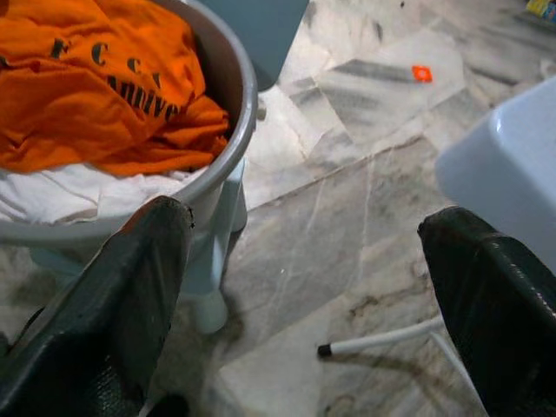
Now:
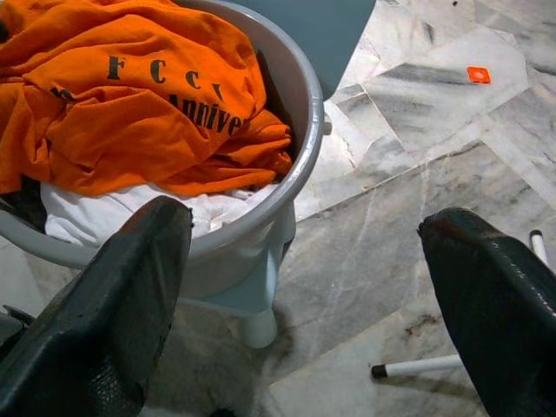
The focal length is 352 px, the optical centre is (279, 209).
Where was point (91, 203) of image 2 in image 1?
[21, 180]
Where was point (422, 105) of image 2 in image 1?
[370, 100]
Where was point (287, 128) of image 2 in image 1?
[224, 113]
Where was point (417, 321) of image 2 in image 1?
[360, 303]
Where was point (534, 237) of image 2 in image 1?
hidden
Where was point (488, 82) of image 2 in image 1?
[430, 80]
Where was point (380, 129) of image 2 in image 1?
[330, 121]
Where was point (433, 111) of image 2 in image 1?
[380, 106]
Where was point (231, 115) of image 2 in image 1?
[168, 103]
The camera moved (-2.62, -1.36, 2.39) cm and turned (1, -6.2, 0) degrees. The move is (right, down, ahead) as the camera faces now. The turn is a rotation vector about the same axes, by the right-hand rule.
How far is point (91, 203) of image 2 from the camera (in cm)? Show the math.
In image 1: (21, 180)
Lens distortion: small
With the camera's turn undone = (21, 180) rotated by (-1, 6.2, 0) degrees = (76, 188)
Parallax in x = 76 − 91 = -15 px
Pixels from centre = 76 − 279 = -203 px
Depth = (focal length × move right − pixels from centre × move ahead) ÷ parallax = (352 × (-2.62) − (-203) × 2.39) ÷ (-15) = (-922.24 − (-485.17)) ÷ (-15) = -437.07 ÷ (-15) = 29.1 cm
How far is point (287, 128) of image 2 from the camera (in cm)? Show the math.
In image 1: (224, 113)
Lens distortion: small
With the camera's turn undone = (224, 113) rotated by (-1, 6.2, 0) degrees = (263, 121)
Parallax in x = 263 − 287 = -24 px
Pixels from centre = 263 − 279 = -16 px
Depth = (focal length × move right − pixels from centre × move ahead) ÷ parallax = (352 × (-2.62) − (-16) × 2.39) ÷ (-24) = (-922.24 − (-38.24)) ÷ (-24) = -884 ÷ (-24) = 36.8 cm
